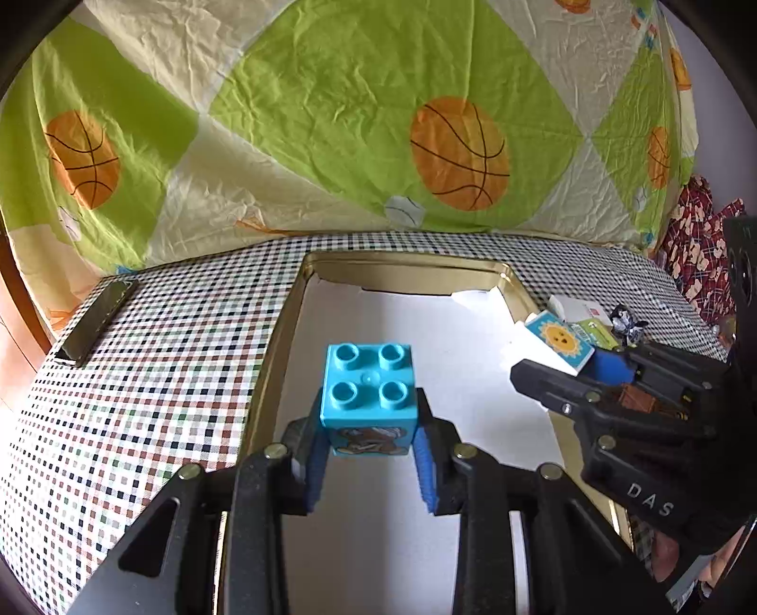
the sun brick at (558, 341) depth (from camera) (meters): 0.12
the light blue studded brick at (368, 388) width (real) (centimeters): 3
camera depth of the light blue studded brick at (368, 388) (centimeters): 9
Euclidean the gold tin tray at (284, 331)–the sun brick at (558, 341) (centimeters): 18
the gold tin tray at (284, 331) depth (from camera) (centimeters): 20
